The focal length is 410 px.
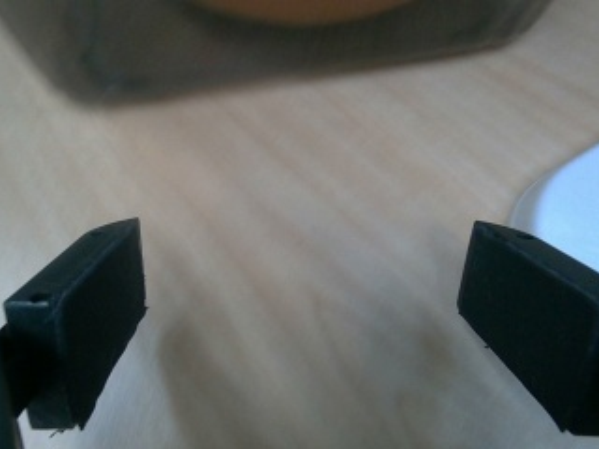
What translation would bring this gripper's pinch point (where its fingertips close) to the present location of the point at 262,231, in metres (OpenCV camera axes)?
(-0.009, -0.004, 0.011)

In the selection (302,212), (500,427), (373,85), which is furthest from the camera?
(373,85)

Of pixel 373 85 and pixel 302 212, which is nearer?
pixel 302 212

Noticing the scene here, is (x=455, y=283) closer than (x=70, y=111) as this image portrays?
Yes

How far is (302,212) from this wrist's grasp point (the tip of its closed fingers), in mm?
18

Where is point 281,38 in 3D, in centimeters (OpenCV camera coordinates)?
(-0.8, -7.7, 16.8)

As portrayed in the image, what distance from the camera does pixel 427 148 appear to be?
0.467 ft

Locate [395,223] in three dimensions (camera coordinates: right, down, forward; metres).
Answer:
(0.029, 0.000, 0.127)

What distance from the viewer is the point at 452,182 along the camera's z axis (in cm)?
13.5

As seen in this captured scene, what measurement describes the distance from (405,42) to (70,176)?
0.456 ft

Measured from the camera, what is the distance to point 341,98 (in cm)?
15.3

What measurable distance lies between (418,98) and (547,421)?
4.25 inches

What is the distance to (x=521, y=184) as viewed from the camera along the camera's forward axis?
0.136 m

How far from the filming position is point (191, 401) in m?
0.099

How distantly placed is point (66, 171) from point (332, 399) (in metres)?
0.111

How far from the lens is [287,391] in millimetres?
101

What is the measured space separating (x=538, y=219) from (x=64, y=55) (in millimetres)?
182

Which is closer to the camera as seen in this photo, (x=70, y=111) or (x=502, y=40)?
(x=70, y=111)

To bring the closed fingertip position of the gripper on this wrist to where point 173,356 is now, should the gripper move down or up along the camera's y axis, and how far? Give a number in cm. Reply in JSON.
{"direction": "down", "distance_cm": 2.8}

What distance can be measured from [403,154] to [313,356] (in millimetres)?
74

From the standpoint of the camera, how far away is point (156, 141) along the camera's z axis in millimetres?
139

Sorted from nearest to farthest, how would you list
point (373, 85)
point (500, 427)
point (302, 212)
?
1. point (500, 427)
2. point (302, 212)
3. point (373, 85)

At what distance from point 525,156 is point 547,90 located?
3.5cm

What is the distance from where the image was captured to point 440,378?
0.105 meters

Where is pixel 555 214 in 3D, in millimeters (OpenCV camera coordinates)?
(69, -3, 117)

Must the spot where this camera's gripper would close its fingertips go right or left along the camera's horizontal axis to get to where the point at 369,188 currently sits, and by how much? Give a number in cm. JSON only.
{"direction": "right", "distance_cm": 2.4}

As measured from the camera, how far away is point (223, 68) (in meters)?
0.159
